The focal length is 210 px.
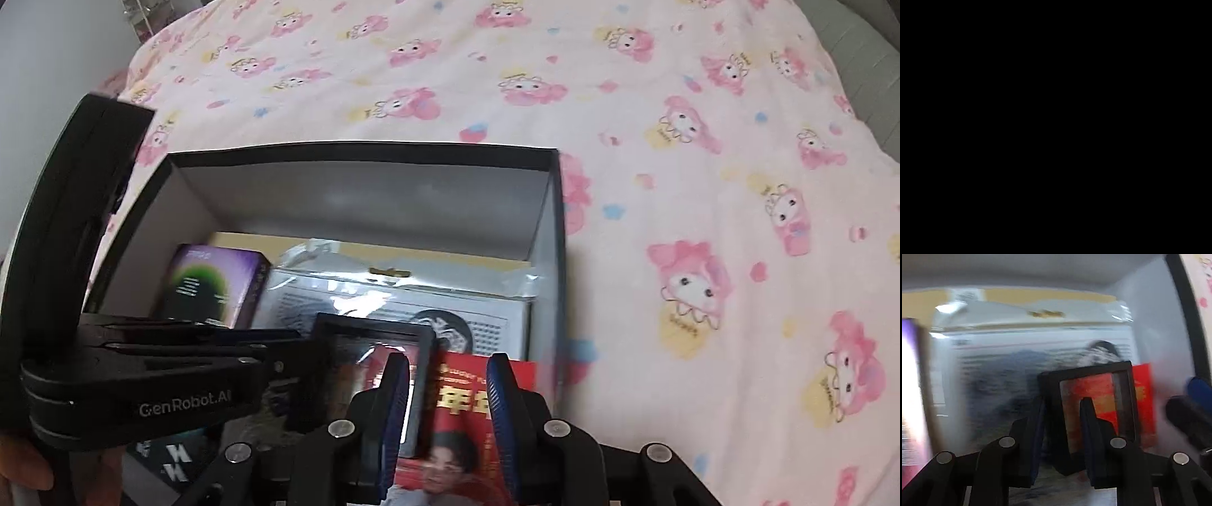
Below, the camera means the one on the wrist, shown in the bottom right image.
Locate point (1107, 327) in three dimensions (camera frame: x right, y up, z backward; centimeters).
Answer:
(4.5, 4.6, -17.6)

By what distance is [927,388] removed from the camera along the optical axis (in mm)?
108

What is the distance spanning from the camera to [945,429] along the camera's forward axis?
0.113 metres

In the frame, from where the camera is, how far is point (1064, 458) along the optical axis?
0.419 feet

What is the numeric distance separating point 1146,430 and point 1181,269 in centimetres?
14.8

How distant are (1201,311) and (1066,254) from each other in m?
0.269

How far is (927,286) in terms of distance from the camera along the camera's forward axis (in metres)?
0.121

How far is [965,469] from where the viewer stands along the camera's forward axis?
0.234 feet

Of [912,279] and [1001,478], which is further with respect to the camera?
[912,279]

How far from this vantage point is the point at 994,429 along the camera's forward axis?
12.8cm

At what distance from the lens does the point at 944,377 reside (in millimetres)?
114

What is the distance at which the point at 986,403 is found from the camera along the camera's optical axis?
12.6cm

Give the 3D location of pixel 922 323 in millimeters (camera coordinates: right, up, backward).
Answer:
(-87, 33, -110)

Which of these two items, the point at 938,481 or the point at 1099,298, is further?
the point at 1099,298

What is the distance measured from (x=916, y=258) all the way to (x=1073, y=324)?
13.0 cm

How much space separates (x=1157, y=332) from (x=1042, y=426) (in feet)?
0.461

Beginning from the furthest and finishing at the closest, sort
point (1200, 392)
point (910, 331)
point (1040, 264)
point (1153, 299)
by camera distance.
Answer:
point (1153, 299)
point (1040, 264)
point (1200, 392)
point (910, 331)

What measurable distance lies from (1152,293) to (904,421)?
0.220 m

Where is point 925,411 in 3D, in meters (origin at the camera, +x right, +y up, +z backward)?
(-0.078, -0.022, -0.106)

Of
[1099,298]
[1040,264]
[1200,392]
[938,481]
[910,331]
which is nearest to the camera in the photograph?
[938,481]

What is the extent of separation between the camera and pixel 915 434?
0.327ft

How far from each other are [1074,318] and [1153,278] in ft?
0.288
